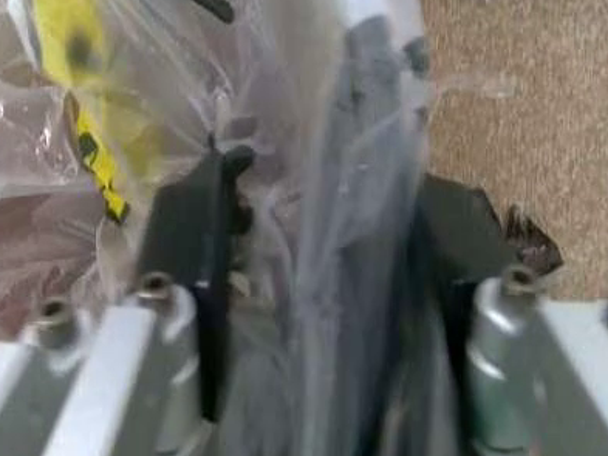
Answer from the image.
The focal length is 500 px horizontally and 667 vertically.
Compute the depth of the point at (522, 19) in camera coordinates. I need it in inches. 14.8 inches
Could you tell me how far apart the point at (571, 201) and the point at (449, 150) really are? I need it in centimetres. 8.1 centimetres
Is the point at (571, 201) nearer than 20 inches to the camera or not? Yep
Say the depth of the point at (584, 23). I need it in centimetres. 37.2 centimetres
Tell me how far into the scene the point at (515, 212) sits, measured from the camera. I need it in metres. 0.356 metres
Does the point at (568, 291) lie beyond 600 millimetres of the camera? Nope
